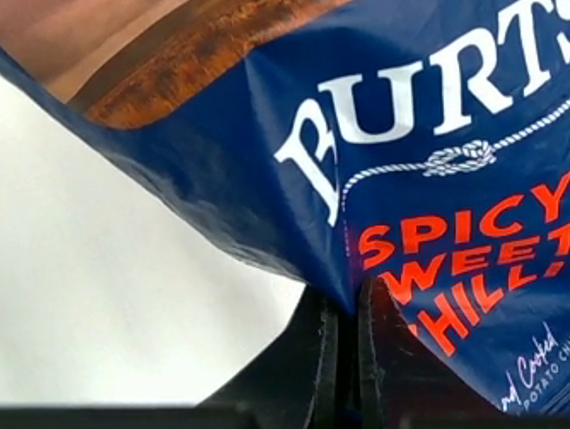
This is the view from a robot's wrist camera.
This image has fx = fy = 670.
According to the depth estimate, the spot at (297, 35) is nine centimetres from the camera.
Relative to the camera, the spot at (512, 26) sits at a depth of eleven centimetres.
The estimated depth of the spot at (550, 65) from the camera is twelve centimetres.
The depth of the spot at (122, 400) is thirty-five centimetres.
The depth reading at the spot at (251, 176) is ten centimetres.
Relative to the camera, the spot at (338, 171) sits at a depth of eleven centimetres.
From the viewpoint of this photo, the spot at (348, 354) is twelve centimetres away.
